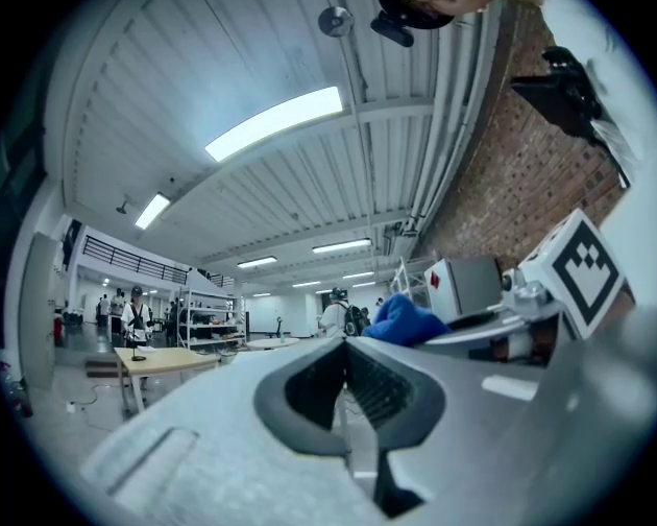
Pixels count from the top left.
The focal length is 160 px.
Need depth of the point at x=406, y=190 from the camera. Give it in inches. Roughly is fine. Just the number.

86

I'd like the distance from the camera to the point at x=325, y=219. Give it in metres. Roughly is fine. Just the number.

2.88

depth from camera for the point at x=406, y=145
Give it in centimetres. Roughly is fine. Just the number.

143

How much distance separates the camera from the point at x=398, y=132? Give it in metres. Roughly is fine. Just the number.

1.27

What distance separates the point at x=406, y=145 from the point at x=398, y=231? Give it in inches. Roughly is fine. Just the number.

76

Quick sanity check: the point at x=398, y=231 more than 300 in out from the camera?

No.

